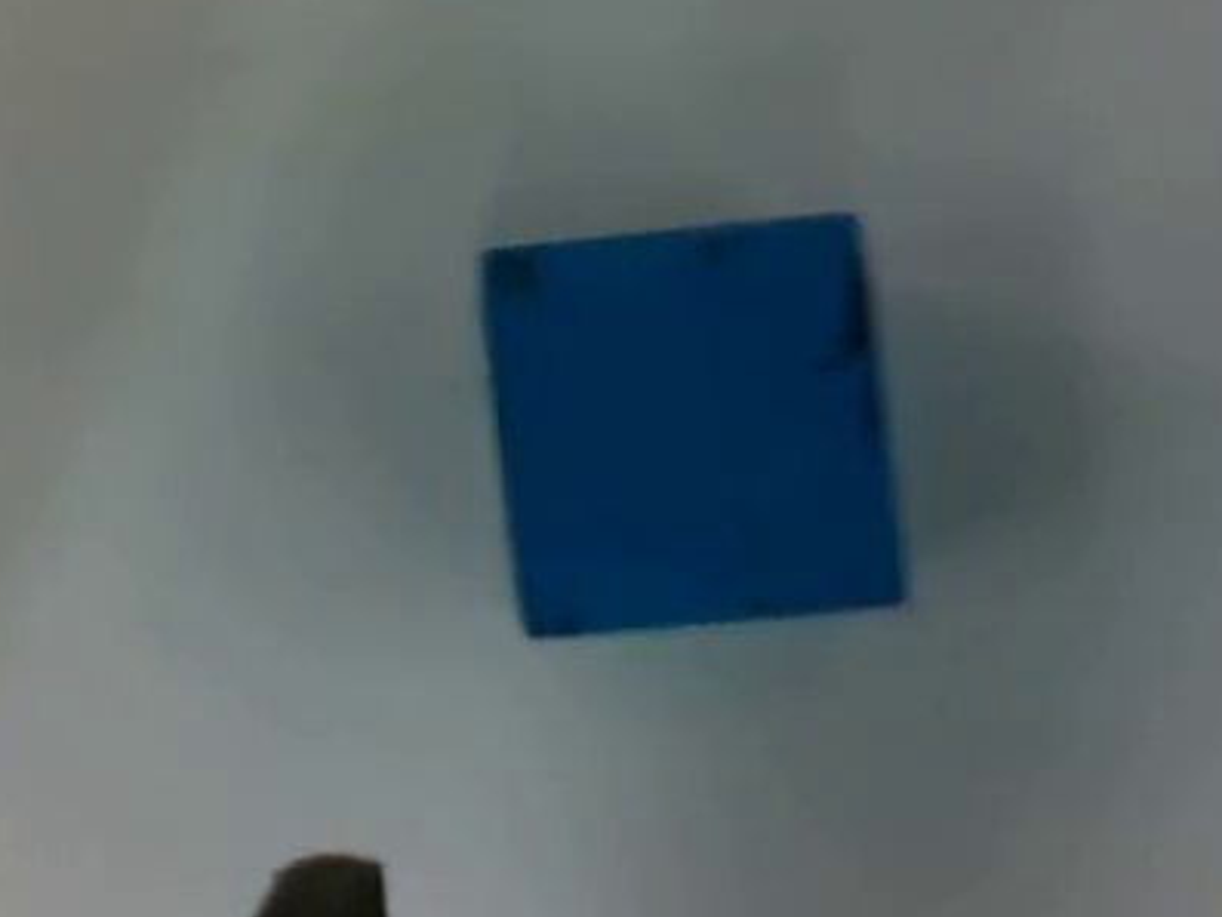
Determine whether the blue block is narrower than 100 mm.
yes
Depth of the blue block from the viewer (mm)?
232 mm
